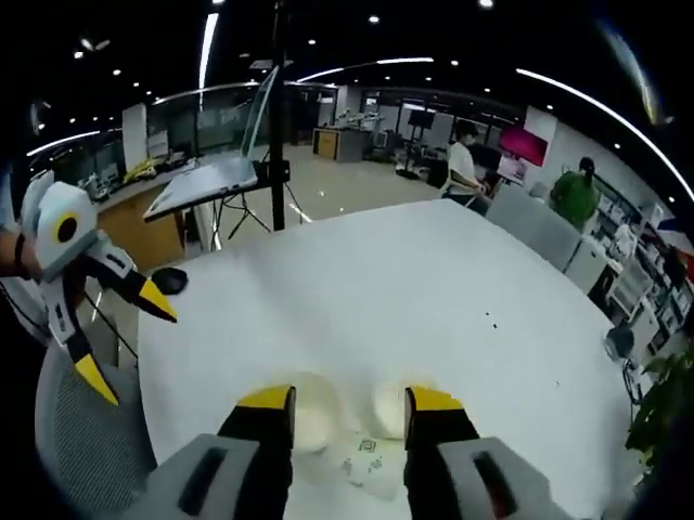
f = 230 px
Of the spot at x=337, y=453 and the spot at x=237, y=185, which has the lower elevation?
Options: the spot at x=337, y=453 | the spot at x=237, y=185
the spot at x=337, y=453
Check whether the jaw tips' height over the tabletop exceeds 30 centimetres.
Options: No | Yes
No
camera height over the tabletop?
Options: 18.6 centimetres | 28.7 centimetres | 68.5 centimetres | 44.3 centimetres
28.7 centimetres
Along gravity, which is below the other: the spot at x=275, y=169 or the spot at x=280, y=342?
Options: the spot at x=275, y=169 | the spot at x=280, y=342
the spot at x=280, y=342
